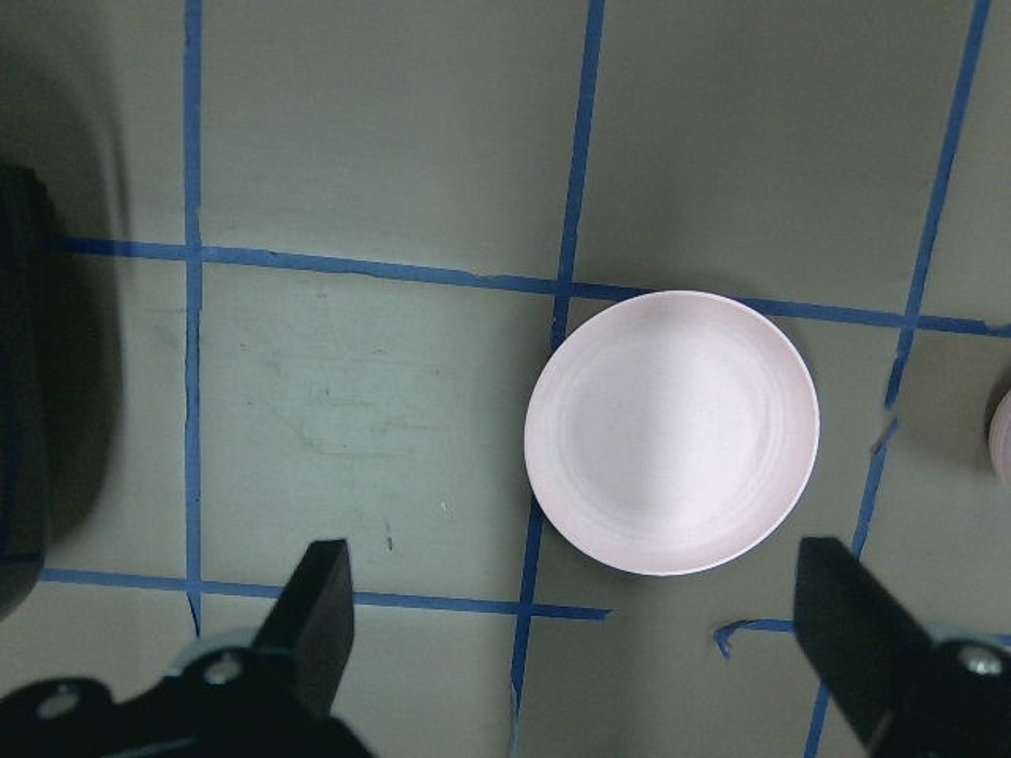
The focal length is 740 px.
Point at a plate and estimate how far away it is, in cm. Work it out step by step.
Pixel: (672, 427)
Edge pixels: (525, 432), (817, 432)
Size in pixels = 817 − 525 = 292 px
True size ≈ 19.7 cm
Distance = focal length × true size ÷ size in pixels = 740 × 19.7 ÷ 292 = 49.9 cm
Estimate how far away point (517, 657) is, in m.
0.558
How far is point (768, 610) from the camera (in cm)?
55.8
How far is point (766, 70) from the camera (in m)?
0.465
